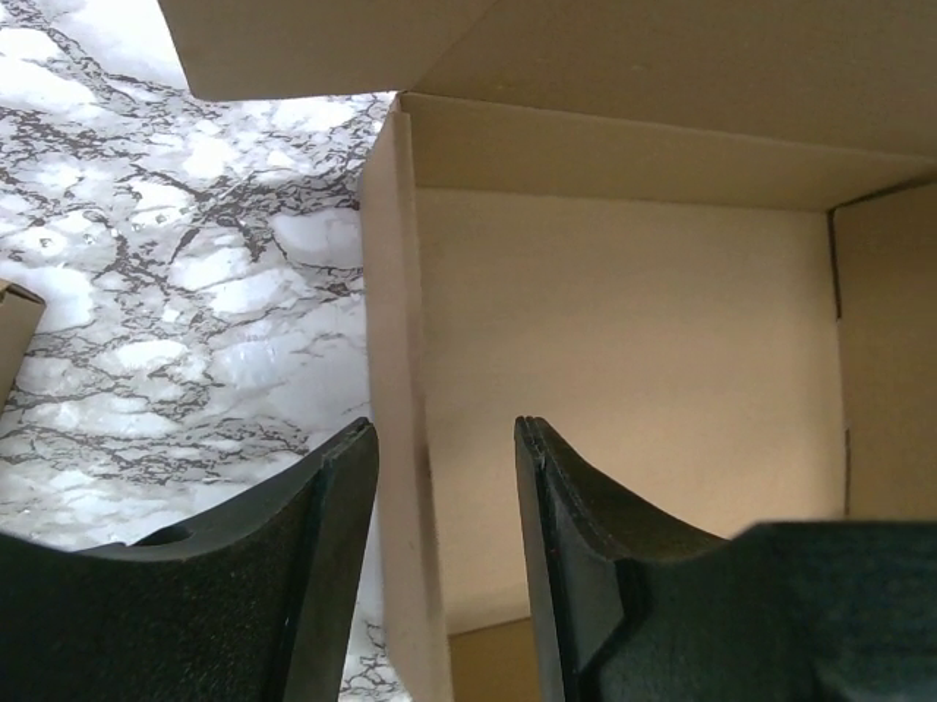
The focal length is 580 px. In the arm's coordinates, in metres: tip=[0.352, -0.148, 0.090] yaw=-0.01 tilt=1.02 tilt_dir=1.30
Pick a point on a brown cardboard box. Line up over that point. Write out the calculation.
Brown cardboard box: at (633, 204)
Spot straight below the gripper: (439, 429)
Gap right in the image: about 0.114 m
Gap up in the image: about 0.098 m
Image right, in the arm's axes = (cos(yaw), sin(yaw)) = (cos(-0.01), sin(-0.01)) = (1.000, -0.010)
Image up, in the arm's axes = (-sin(yaw), cos(yaw)) = (0.010, 1.000)
Move = gap right * image right + gap up * image up = 0.114 * (1.000, -0.010) + 0.098 * (0.010, 1.000) = (0.115, 0.097) m
Goal = tip + move = (0.352, -0.148) + (0.115, 0.097) = (0.467, -0.051) m
Distance to move = sqrt(0.115^2 + 0.097^2) = 0.150 m
Lined up already (within 0.02 m)? 0.150 >= 0.02, so no
